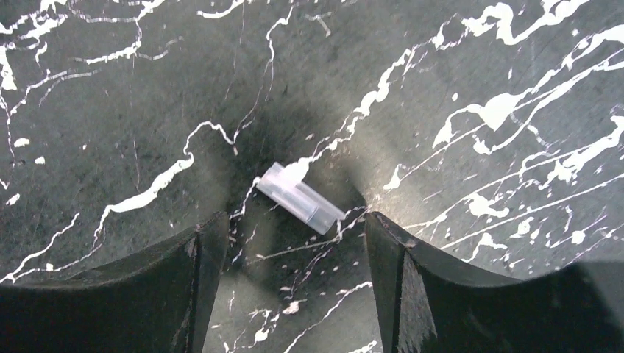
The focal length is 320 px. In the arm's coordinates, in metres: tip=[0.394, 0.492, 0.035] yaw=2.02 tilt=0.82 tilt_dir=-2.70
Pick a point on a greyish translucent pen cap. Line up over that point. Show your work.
Greyish translucent pen cap: pixel (287, 190)
Spot straight below the gripper: (296, 215)
Error right in the image ~ -0.004 m
Error up in the image ~ 0.012 m
Image right, in the arm's axes = (cos(yaw), sin(yaw)) = (cos(2.02), sin(2.02)) = (-0.434, 0.901)
Image up, in the arm's axes = (-sin(yaw), cos(yaw)) = (-0.901, -0.434)
Move = error right * image right + error up * image up = -0.004 * (-0.434, 0.901) + 0.012 * (-0.901, -0.434) = (-0.009, -0.009) m
New position = tip + move = (0.394, 0.492) + (-0.009, -0.009) = (0.385, 0.483) m
Distance to move = sqrt((-0.009)**2 + (-0.009)**2) = 0.013 m
Lined up before the move (within 0.02 m)? 0.013 < 0.02, so yes
